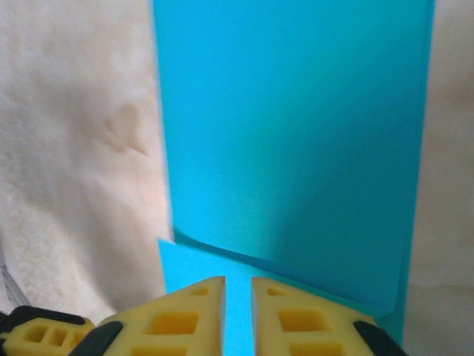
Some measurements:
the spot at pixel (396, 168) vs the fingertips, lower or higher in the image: higher
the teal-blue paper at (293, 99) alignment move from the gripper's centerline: right by 16 mm, then up by 57 mm
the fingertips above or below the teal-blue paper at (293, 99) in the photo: below
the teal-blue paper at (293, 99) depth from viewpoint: 85 mm
